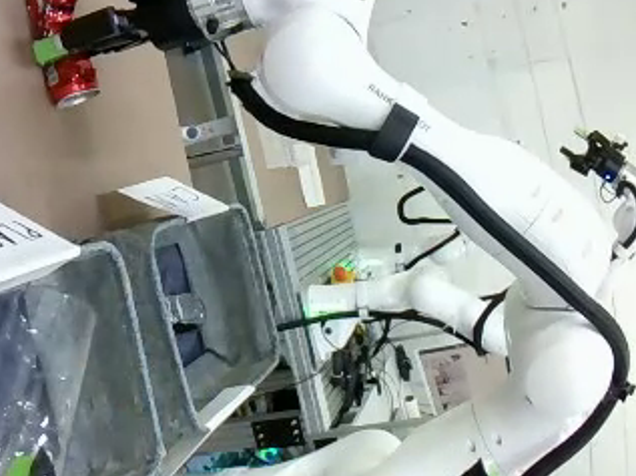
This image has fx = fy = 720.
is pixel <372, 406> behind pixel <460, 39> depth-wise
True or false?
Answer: false
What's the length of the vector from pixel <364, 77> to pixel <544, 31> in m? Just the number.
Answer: 2.48
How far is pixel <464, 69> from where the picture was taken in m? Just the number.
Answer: 2.90
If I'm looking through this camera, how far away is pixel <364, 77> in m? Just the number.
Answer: 0.61
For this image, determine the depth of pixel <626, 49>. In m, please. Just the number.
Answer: 2.75
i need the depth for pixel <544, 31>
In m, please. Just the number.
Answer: 2.81
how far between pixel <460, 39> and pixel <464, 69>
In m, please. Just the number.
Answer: 0.13
